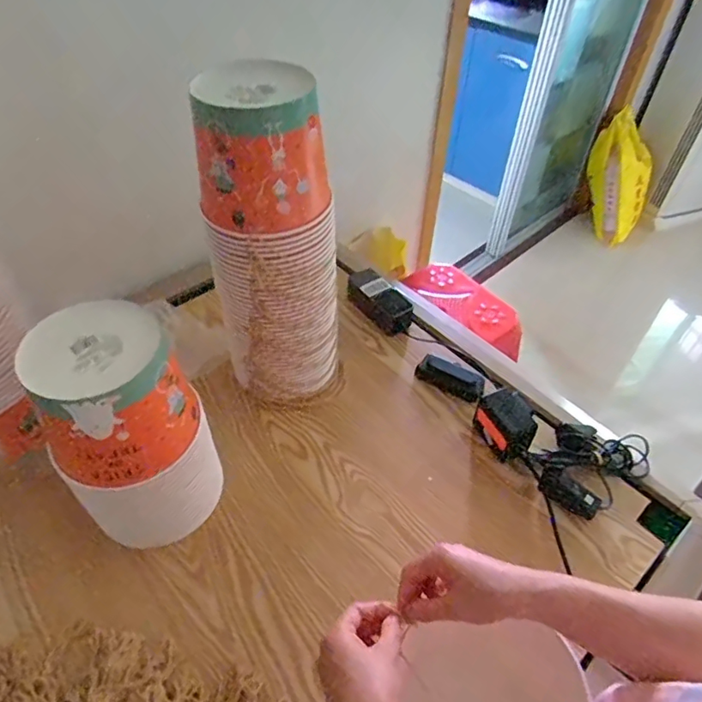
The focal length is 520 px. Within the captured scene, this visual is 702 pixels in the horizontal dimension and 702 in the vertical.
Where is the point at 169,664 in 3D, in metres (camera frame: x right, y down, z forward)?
(-0.189, 0.326, 0.542)

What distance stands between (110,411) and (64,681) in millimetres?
293

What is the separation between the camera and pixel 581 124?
2.041 meters

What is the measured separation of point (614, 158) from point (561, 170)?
203mm

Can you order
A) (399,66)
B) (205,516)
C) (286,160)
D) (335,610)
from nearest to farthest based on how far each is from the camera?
(286,160) → (335,610) → (205,516) → (399,66)

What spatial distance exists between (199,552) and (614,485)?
0.551 m

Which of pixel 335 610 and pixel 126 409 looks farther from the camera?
pixel 335 610

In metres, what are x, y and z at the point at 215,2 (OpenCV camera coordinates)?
(-0.351, -0.907, 1.353)

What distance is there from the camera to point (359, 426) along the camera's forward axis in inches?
30.23

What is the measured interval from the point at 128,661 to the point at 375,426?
410mm

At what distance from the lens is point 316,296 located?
0.670 metres

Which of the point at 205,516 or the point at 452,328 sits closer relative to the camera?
the point at 205,516

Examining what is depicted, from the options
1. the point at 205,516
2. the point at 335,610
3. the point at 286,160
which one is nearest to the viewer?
the point at 286,160

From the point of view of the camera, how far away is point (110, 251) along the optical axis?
83.4 centimetres

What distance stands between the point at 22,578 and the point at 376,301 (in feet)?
2.084

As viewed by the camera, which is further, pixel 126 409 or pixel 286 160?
pixel 286 160

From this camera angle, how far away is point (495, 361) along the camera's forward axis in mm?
871

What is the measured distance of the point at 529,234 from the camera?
2593 mm

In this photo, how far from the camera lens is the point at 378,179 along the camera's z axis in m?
1.557

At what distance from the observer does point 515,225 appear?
2.523 metres

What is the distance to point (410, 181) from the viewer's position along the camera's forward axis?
155.8 cm

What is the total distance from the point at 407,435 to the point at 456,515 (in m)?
0.132

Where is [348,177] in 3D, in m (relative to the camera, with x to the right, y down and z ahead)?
(-0.006, -0.521, 1.559)
